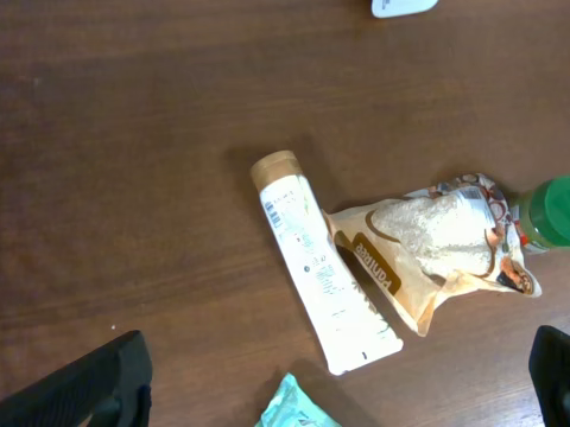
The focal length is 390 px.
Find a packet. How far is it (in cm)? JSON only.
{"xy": [432, 242], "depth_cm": 38.5}
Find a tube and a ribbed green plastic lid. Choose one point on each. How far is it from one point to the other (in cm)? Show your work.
Tube: pixel (359, 339), depth ≈ 33.6 cm
Ribbed green plastic lid: pixel (568, 206), depth ≈ 35.4 cm
Difference in the image plane ≈ 22.6 cm
Depth difference = 35.4 - 33.6 = 1.8 cm
Straight-line distance = √(difference in the image plane² + depth difference²) = √(22.6² + 1.8²) = 22.7 cm
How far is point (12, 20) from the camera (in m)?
0.406
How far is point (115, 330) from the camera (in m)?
0.350
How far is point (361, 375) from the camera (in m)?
0.373
